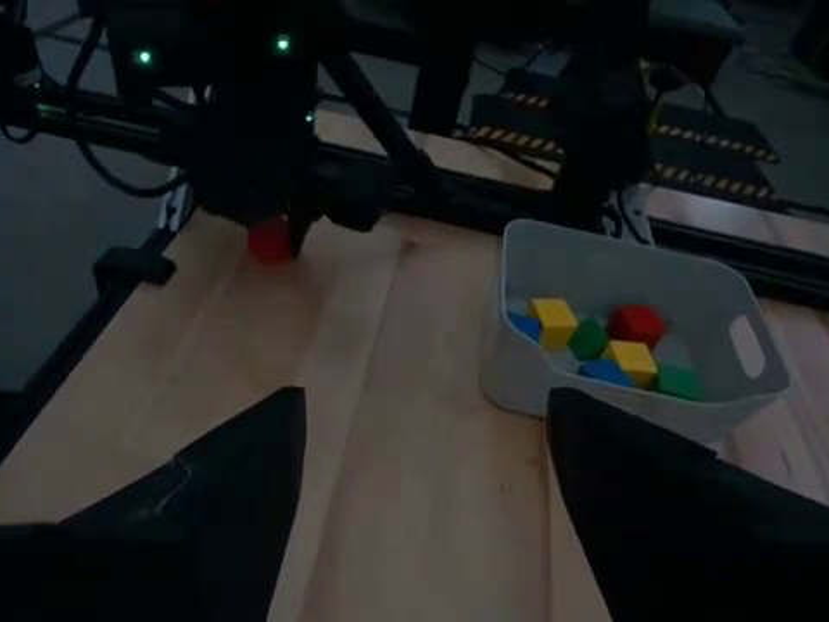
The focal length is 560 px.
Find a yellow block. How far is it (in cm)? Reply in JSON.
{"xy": [551, 311], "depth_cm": 44.4}
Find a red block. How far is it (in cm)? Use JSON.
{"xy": [636, 325], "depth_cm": 44.9}
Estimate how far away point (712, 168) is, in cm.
264.1
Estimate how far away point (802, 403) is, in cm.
46.0
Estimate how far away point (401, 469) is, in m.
0.36
